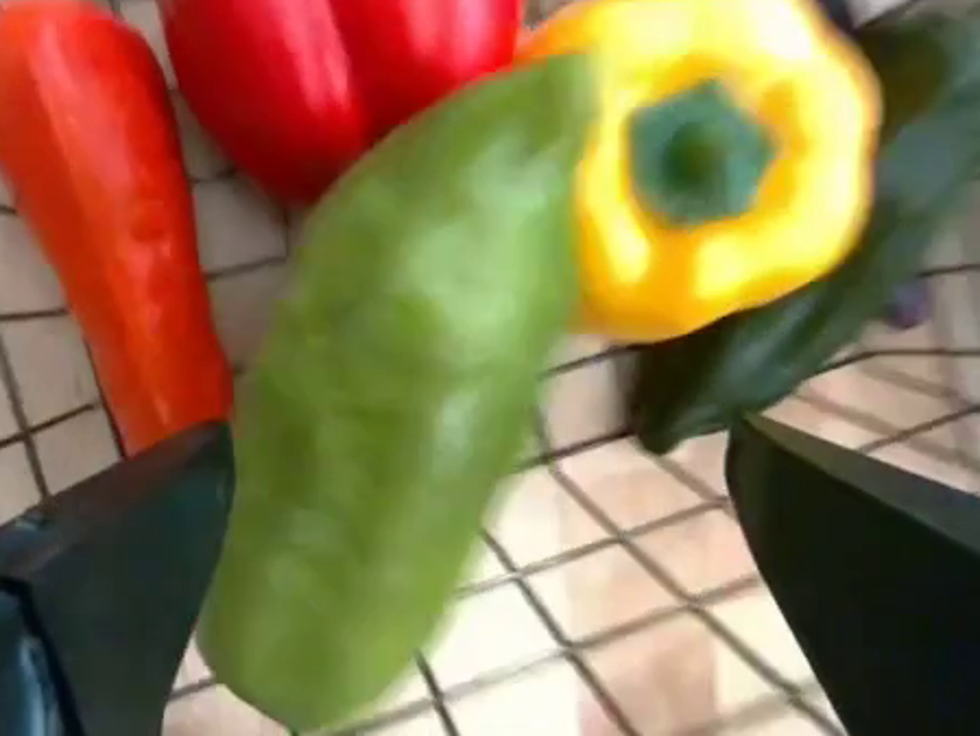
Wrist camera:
the green cucumber at (389, 389) target offset from the jaw tips (centimetres) = 1.3 to the left, 1.3 up, 0.1 back
